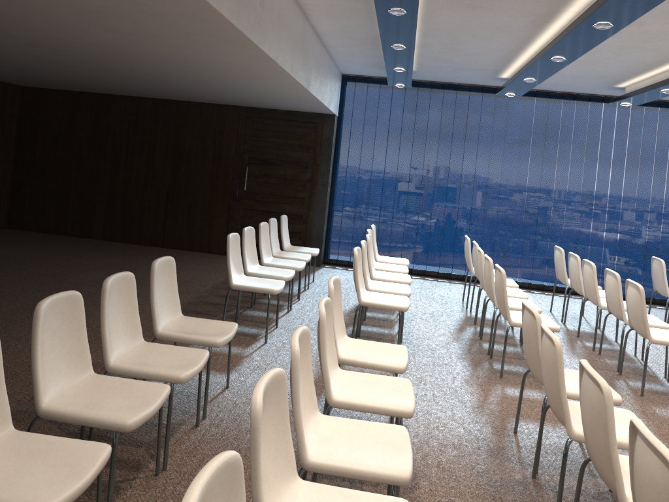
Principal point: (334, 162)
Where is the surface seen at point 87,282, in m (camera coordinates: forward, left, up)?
(6.65, 2.86, -1.39)

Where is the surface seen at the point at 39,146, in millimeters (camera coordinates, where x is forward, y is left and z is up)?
(9783, 5040, 270)

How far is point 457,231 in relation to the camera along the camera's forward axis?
9.13 meters

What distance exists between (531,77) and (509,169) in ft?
8.31

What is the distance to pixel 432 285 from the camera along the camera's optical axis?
8.61m

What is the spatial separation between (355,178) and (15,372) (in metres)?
6.13

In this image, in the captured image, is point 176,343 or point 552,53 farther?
point 552,53

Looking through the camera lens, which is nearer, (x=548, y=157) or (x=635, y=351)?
(x=635, y=351)

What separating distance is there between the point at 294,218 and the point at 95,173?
11.4ft

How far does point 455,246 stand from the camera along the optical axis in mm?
9134

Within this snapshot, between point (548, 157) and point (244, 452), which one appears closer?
point (244, 452)

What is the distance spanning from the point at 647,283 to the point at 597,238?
3.26ft

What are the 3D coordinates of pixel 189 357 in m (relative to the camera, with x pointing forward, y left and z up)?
(3.24, 0.82, -1.10)

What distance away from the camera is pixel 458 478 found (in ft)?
10.2

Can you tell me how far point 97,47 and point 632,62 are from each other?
18.8 ft

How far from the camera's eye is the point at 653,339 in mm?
4737

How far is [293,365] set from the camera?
7.44ft

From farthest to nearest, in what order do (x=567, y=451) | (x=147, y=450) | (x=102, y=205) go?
(x=102, y=205), (x=147, y=450), (x=567, y=451)

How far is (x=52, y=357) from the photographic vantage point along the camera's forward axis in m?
2.63

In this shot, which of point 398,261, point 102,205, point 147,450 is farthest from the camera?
point 102,205

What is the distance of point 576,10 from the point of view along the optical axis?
4.89 m

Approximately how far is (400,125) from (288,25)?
4.40m

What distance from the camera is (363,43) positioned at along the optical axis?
699 centimetres
